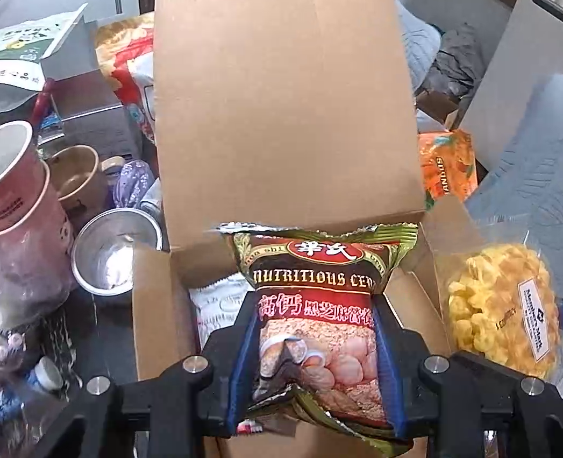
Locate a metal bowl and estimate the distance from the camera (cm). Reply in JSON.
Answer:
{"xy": [114, 250], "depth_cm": 32.2}

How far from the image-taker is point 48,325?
0.282 meters

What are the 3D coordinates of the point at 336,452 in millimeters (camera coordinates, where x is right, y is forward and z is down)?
(43, 237, 195)

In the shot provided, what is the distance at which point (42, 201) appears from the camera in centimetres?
21.9

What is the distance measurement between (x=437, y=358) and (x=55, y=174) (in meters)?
0.410

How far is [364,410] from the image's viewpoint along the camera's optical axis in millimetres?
92

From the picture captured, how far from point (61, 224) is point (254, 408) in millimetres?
259

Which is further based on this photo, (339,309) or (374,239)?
(374,239)

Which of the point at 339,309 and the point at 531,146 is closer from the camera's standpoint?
the point at 339,309

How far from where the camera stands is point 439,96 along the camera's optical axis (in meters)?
1.513

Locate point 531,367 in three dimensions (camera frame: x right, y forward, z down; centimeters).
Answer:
(11.4, 11.1, 6.7)

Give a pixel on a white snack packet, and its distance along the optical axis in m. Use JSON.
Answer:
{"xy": [216, 309], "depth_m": 0.254}

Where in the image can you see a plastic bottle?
(7, 394)

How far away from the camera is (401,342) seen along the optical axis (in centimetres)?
8.8

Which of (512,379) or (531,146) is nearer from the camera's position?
(512,379)

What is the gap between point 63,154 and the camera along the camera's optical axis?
0.326 metres

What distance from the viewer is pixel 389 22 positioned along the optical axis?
25.6cm

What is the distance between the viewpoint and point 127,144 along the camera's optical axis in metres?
0.363

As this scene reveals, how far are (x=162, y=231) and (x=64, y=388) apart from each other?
0.645ft

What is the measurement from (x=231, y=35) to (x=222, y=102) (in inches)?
2.33

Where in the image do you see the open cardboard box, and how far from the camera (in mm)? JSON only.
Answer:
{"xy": [152, 309], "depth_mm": 202}
